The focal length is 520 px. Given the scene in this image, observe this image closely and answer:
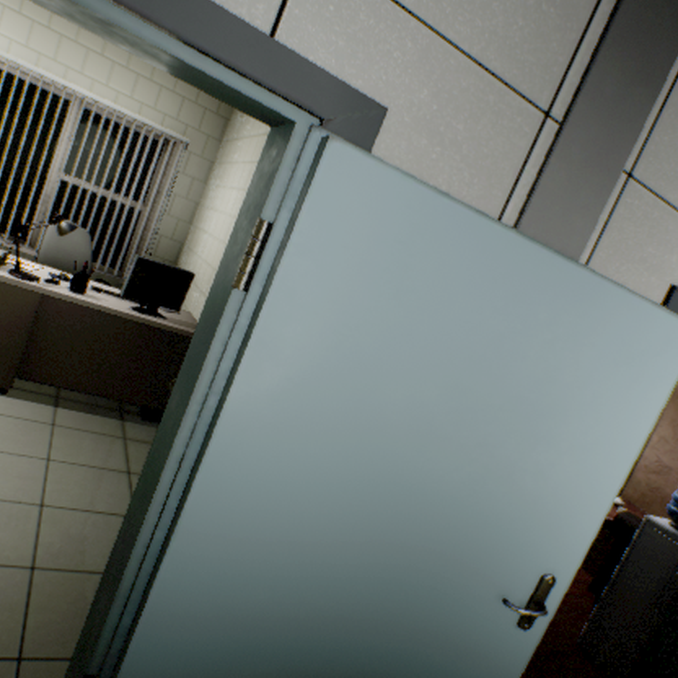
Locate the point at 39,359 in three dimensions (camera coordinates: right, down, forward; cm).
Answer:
(-223, 16, 377)

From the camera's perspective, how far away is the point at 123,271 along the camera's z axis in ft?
19.5

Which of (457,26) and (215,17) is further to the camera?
(457,26)

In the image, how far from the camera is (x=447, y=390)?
150cm

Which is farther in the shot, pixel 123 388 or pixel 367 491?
pixel 123 388

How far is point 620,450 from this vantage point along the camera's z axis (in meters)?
1.81

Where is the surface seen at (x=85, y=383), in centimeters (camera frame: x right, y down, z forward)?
(-198, 35, 396)

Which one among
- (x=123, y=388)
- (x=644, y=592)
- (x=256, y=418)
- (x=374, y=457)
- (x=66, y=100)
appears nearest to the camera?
(x=256, y=418)

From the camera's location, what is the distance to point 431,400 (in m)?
1.49

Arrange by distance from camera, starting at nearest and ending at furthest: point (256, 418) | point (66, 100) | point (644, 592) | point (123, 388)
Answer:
point (256, 418), point (644, 592), point (123, 388), point (66, 100)

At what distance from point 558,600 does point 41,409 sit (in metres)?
3.52

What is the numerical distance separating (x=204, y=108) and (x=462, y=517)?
5.44 m

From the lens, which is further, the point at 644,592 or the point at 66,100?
the point at 66,100

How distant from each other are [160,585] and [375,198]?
1.14 m

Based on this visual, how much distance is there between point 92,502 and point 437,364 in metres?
2.43

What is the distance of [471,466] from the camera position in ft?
5.28

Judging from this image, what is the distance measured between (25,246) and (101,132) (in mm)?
1468

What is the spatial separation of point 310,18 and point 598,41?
0.89m

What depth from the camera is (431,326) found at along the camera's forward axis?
1424 millimetres

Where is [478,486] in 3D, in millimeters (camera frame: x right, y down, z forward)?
(427, 459, 1639)

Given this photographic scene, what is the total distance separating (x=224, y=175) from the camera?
17.4ft

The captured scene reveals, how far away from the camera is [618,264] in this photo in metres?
1.86

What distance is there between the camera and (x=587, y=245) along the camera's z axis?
5.80 feet
